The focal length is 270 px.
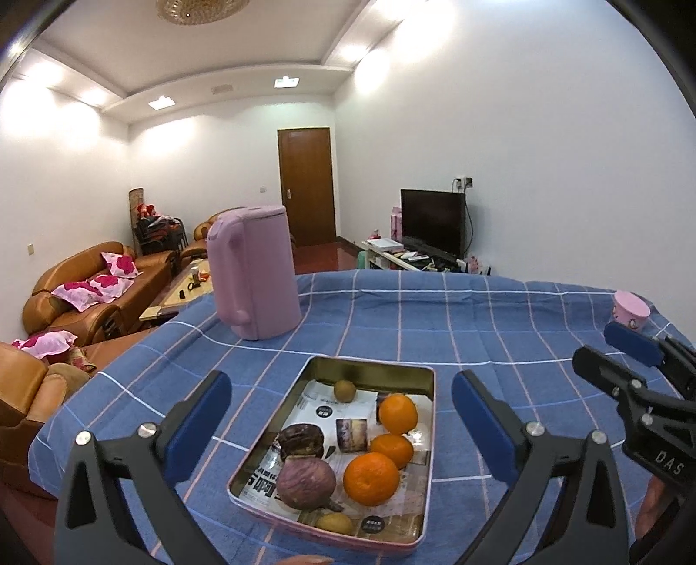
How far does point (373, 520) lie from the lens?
0.160 m

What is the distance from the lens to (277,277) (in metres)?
0.432

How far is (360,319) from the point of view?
483 mm

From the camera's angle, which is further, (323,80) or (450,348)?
(323,80)

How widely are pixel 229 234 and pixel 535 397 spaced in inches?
18.59

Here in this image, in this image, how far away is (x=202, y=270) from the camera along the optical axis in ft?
6.596

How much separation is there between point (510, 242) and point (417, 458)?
5.017 feet

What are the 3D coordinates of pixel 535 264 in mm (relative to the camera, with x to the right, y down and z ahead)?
(1072, -182, 1169)

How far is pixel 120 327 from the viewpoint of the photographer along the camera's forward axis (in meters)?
1.534

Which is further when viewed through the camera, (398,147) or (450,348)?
(398,147)

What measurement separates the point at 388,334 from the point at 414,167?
85.71 inches

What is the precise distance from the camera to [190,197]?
355.9cm

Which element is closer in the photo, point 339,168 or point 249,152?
point 249,152

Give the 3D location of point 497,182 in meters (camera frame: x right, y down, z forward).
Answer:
(0.957, -0.696, 1.303)

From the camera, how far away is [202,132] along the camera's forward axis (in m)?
3.253

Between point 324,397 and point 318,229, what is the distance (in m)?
4.378

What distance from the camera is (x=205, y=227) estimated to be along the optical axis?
11.262ft

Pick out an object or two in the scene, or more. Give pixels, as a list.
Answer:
- tin (428, 434)
